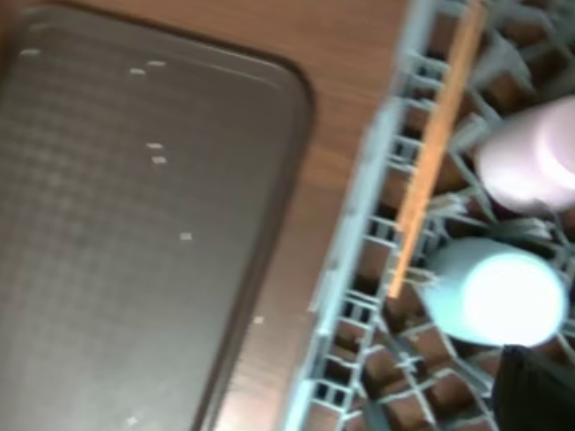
From the look of it, point (240, 299) is 435 mm from the camera.
Measured from the camera, point (0, 319) is 445 mm away.
The distance between the camera and point (430, 49) comes out to 442 mm.
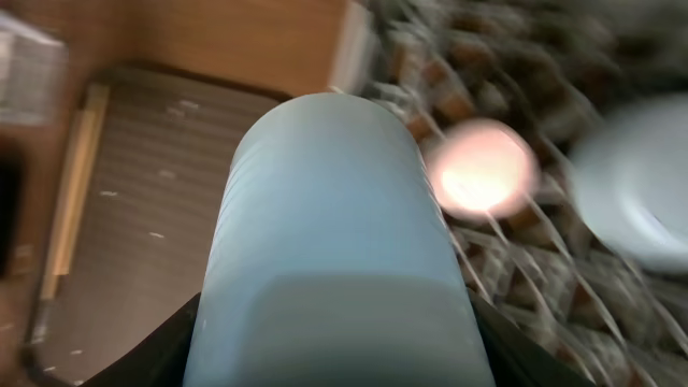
From the look of it, point (621, 248) is 249 mm from the camera.
Measured from the camera, point (345, 188) is 82 mm away.
The distance between the camera and point (472, 278) comes out to 310 mm.
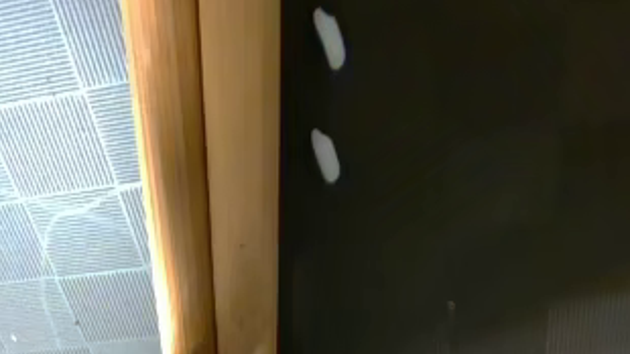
From the look of it, point (429, 57) is 70 mm from the camera.
Measured from the camera, point (610, 145) is 76 mm away.
The distance between the camera and point (39, 200) comes out to 77 mm.
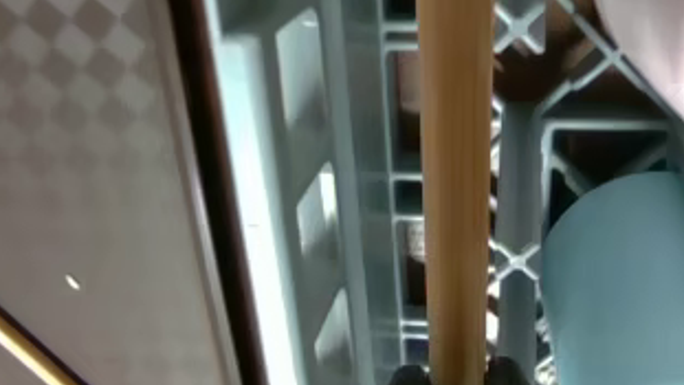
From the look of it, point (608, 196) is 208 mm from the camera.
Measured from the camera, point (245, 293) is 298 mm away.
The distance between the camera and point (181, 130) comes out to 268 mm.
